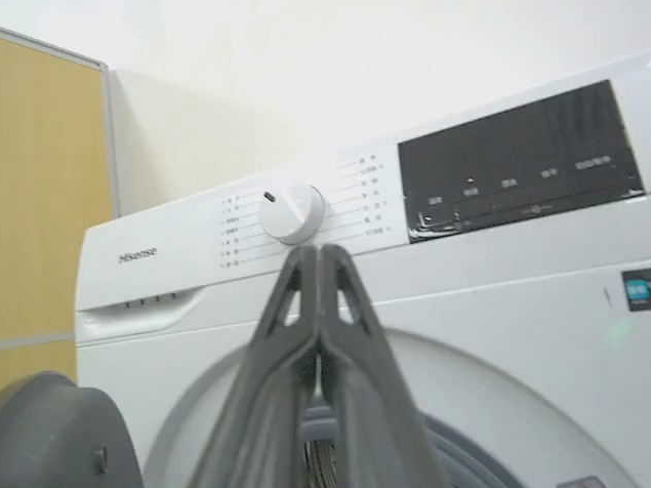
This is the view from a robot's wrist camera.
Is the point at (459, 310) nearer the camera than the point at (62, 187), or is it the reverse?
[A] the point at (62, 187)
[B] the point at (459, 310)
[B] the point at (459, 310)
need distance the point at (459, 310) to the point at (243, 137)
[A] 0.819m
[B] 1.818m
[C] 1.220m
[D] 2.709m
[A] 0.819m
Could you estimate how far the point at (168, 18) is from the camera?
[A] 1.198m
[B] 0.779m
[A] 1.198m
